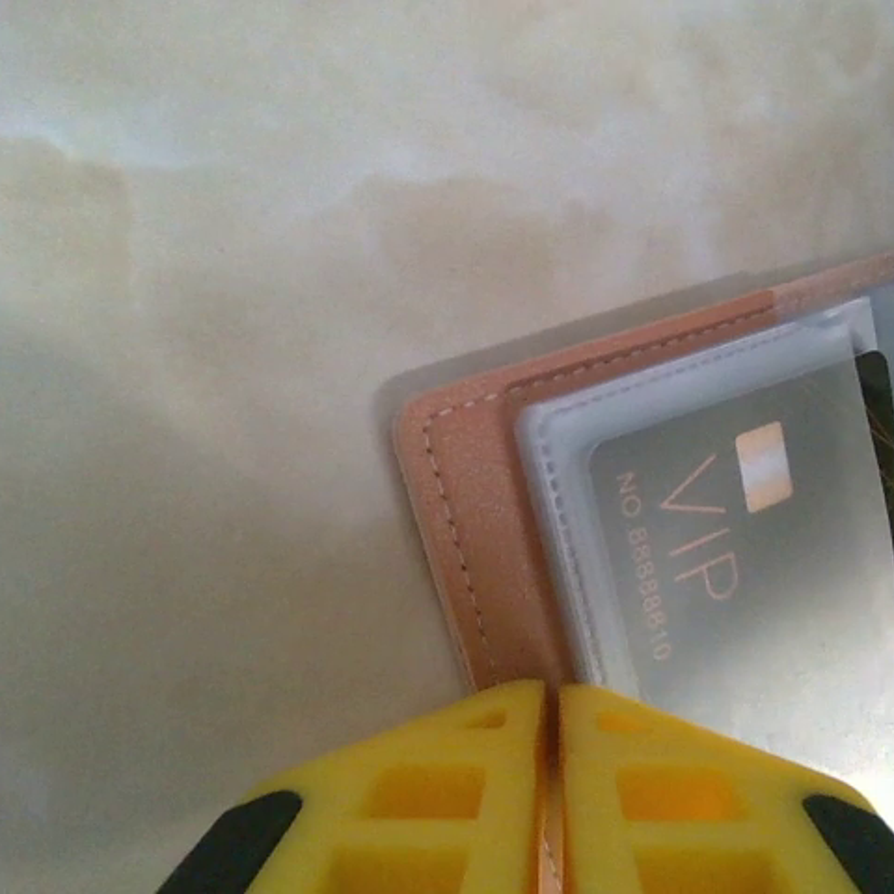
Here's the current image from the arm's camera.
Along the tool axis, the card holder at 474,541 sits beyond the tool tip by 0.6 cm.
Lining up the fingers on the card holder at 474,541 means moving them 0.9 cm left and 2.3 cm up.
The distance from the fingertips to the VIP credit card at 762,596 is 3.4 cm.
